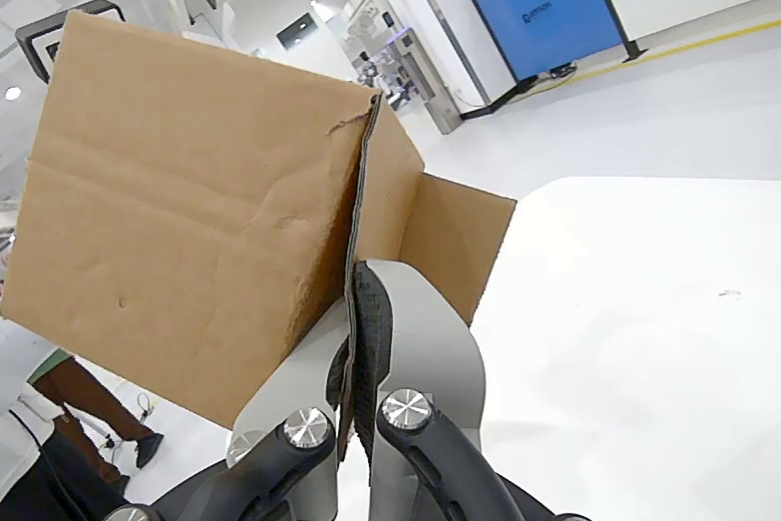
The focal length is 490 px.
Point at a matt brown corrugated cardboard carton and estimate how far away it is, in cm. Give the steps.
Position in the image: (182, 217)
Edges: (208, 417), (301, 71)
Size in the image = √((301 - 208)² + (417 - 71)²) = 358 px
Actual size ≈ 8.5 cm
Depth = focal length × actual size / size in the image = 490 × 8.5 / 358 = 11.6 cm
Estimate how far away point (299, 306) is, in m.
0.11
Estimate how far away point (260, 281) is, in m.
0.11
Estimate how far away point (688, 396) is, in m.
0.28
